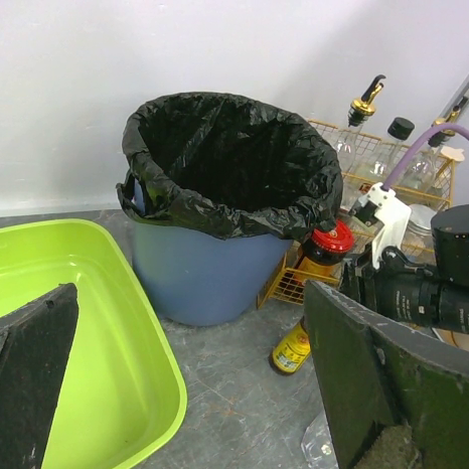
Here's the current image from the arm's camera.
If this photo were flipped upside down, would the bottle at (288, 356) appear below the jar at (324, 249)?
no
Which of the gripper's sides, right or left, faces away from the jar from the wrist camera's view?
left
If the jar were pushed directly away from the centre of the photo, which way would it move in the image, left or right?
right
